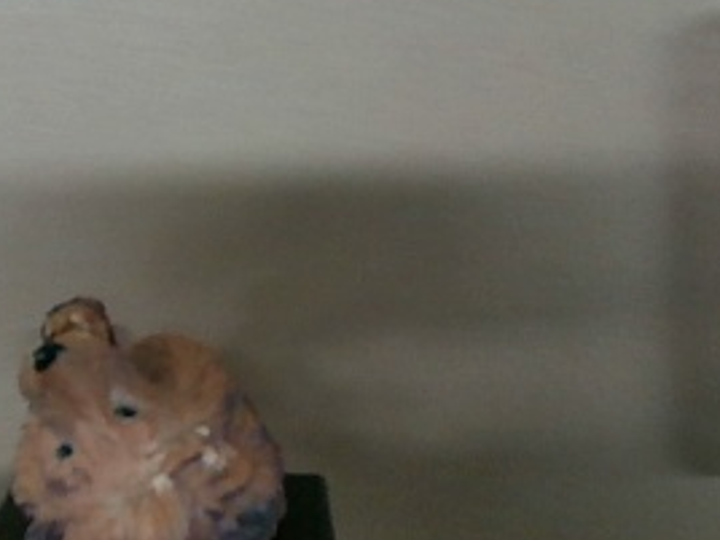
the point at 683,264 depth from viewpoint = 8.3 in
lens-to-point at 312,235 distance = 7.8 in
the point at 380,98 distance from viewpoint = 7.7 in
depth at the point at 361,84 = 7.7 in
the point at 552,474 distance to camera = 8.4 in
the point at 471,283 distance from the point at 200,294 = 2.0 in
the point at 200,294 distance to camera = 7.8 in
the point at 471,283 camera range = 8.1 in
